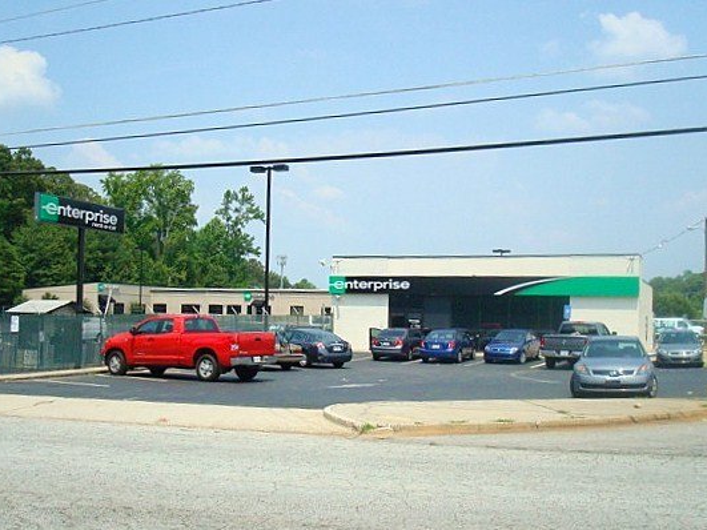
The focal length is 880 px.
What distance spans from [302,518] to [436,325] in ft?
150

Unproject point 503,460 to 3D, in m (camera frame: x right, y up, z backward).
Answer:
(2.06, -2.67, -12.07)

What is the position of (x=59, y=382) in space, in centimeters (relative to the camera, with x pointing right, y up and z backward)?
(-822, -329, -2447)

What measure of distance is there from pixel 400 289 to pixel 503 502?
4373 centimetres

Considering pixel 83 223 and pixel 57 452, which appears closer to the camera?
pixel 57 452

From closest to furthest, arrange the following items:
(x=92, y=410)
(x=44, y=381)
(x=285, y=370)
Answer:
(x=92, y=410)
(x=44, y=381)
(x=285, y=370)

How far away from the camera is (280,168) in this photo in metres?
39.0

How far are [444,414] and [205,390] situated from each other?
8072 mm

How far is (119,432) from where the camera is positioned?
14759 mm

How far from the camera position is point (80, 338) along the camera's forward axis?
29.3 meters

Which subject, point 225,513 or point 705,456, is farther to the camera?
point 705,456

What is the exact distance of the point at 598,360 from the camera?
20.5 m

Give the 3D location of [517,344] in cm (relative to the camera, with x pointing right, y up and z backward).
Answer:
(741, -359, -3994)

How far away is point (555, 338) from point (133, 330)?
17.5 meters

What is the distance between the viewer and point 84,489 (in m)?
9.62

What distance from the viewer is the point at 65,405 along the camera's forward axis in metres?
18.7

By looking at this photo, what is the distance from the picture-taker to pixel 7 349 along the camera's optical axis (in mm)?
26974

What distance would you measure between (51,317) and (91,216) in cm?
548

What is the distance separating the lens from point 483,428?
1515 centimetres

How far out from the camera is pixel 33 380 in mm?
25449

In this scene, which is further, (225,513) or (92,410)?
(92,410)

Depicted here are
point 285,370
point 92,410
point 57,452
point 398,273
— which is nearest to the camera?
point 57,452

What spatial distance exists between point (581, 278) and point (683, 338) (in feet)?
35.8
